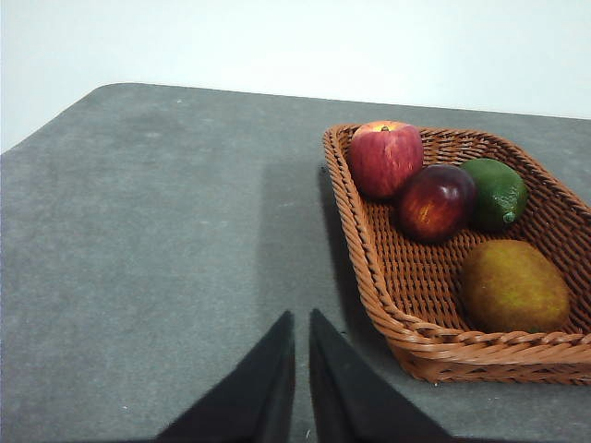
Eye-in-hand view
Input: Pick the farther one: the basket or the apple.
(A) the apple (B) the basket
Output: (A) the apple
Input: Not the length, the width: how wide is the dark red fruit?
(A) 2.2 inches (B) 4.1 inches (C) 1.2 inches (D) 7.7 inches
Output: (A) 2.2 inches
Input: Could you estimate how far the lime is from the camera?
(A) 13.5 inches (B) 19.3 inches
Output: (A) 13.5 inches
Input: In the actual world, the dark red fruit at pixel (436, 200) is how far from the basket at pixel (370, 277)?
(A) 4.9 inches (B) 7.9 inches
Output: (A) 4.9 inches
